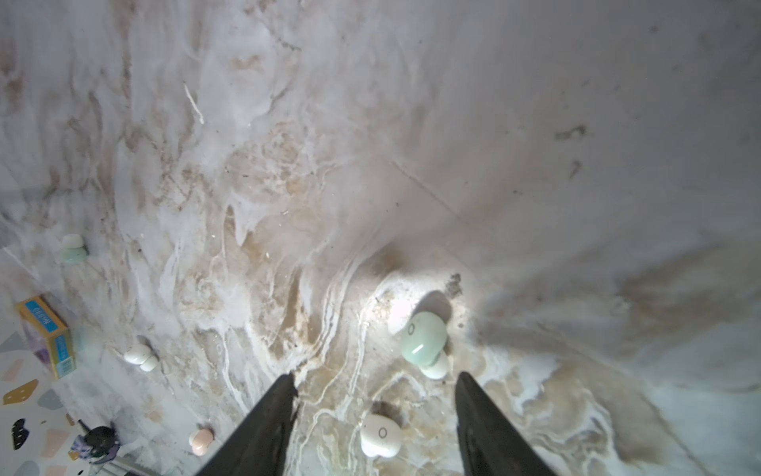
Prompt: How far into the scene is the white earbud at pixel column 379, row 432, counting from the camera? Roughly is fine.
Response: 13 centimeters

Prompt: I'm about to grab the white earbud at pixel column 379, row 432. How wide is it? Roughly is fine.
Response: 2 centimeters

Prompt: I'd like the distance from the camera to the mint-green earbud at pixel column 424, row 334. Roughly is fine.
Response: 11 centimeters

